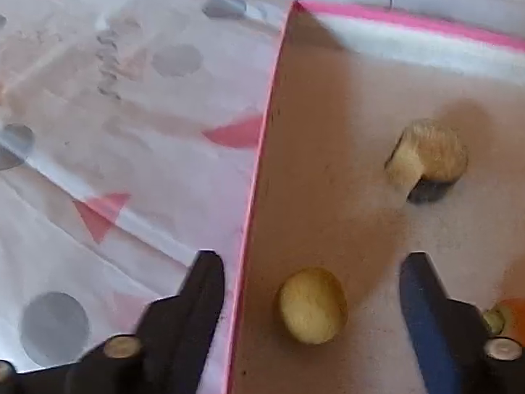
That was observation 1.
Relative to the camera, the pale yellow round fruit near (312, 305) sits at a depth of 14.1 centimeters.
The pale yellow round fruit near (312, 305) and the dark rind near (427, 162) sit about 8.2 centimeters from each other.
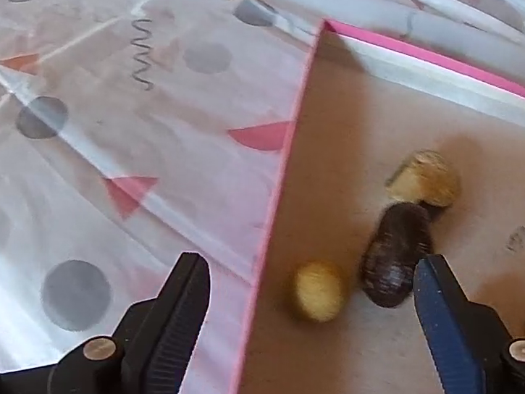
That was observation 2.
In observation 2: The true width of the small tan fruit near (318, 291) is 2.3 centimeters.
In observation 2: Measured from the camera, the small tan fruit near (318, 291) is 16.5 centimeters away.
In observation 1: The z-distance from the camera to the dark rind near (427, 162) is 18.8 centimeters.
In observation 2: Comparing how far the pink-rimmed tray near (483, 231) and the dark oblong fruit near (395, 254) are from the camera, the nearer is the dark oblong fruit.
